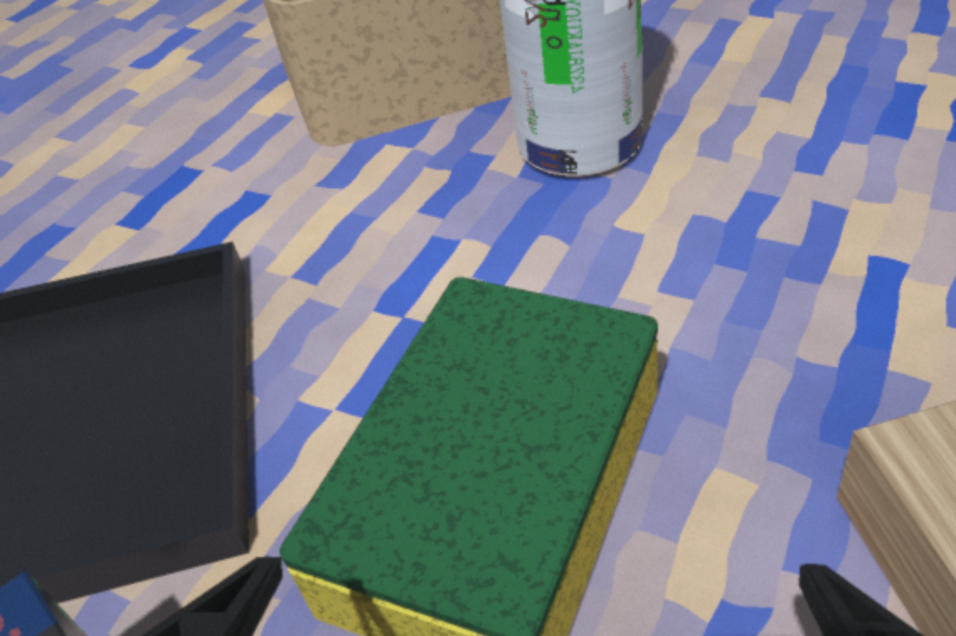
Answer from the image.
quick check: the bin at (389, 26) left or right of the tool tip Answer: left
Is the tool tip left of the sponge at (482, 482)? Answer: No
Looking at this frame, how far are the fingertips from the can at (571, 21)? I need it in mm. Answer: 208
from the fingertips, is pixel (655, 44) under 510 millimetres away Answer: Yes
